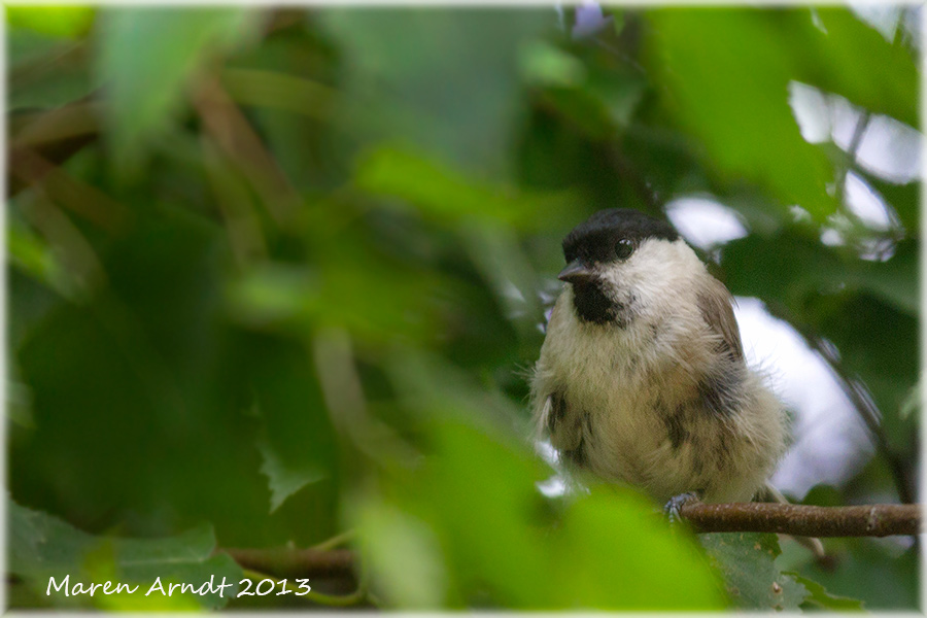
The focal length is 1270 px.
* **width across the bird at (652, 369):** 2.0 inches.
